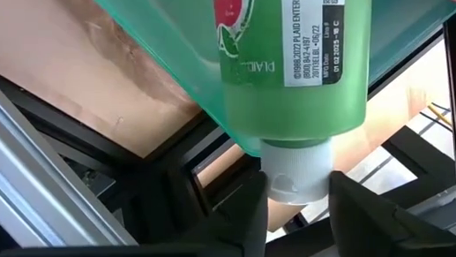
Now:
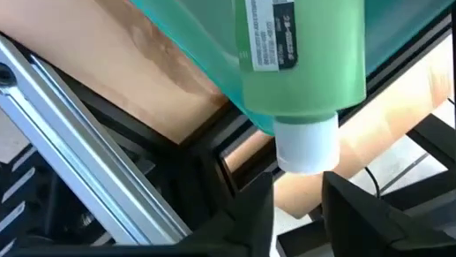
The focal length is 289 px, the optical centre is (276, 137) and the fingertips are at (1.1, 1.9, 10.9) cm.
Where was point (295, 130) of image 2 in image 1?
[286, 153]
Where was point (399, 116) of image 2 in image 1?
[377, 127]
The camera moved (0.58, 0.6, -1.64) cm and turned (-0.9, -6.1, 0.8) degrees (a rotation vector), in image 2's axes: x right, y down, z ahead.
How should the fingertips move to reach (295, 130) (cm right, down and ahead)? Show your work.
Match in image 1: (286, 153)
Lens distortion: small
With the camera's turn undone = (286, 153) rotated by (0.9, 6.1, -0.8) degrees = (317, 148)
Disparity in x = 317 - 295 = 22 px
Pixels from centre = 317 - 276 = 41 px
Depth = (focal length * move right - pixels from centre * move ahead) / disparity = (289 * 0.58 - 41 * (-1.64)) / 22 = (167.62 - (-67.24)) / 22 = 234.86 / 22 = 10.7 cm
Right of the camera = (x - centre x) * depth / focal length = (295 - 276) * 10.7 / 289 = 0.7 cm
Down from the camera = (y - centre y) * depth / focal length = (130 - 137) * 10.7 / 289 = -0.3 cm
Offset = (right, down, depth) - fingertips = (0.7, -0.3, 10.7) - (1.1, 1.9, 10.9) = (-0.4, -2.2, -0.2) cm
Between the fingers? no
